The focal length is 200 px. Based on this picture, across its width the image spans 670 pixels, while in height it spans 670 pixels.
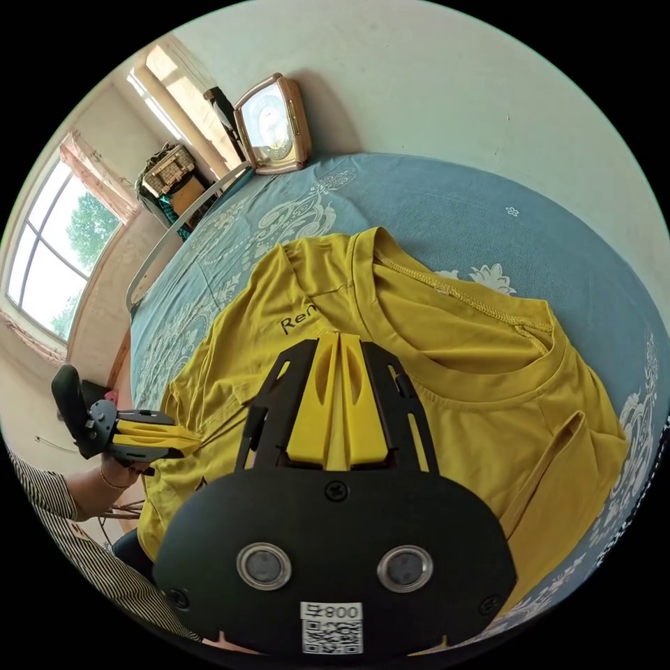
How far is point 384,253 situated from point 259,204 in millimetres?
540

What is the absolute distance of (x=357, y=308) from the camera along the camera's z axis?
0.802ft

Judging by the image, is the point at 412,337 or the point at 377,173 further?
the point at 377,173

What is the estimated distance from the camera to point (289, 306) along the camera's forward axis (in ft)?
0.93

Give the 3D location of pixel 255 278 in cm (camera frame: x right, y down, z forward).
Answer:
(-15.0, -11.1, 33.0)

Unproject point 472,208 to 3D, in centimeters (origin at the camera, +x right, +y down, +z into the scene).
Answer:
(23.8, -23.1, 24.9)

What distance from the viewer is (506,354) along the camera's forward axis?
159mm

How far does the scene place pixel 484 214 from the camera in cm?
23.7

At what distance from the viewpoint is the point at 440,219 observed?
0.865 ft

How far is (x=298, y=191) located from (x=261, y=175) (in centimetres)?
48.4

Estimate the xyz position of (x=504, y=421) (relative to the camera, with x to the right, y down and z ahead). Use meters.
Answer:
(0.169, 0.082, 0.144)

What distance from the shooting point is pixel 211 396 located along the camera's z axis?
0.27 metres

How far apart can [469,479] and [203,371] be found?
0.40 metres

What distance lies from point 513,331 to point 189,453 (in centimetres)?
51.0

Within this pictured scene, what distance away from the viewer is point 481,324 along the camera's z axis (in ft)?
0.61

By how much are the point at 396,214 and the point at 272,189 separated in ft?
1.74

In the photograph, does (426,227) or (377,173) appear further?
(377,173)

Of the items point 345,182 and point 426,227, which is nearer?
point 426,227

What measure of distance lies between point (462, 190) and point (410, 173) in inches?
5.45

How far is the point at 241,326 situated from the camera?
0.979 feet

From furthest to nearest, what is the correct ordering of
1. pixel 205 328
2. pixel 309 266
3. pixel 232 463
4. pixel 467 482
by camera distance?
pixel 205 328, pixel 309 266, pixel 232 463, pixel 467 482

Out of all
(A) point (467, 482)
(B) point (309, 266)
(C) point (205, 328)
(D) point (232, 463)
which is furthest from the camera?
(C) point (205, 328)

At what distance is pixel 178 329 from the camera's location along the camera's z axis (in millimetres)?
420
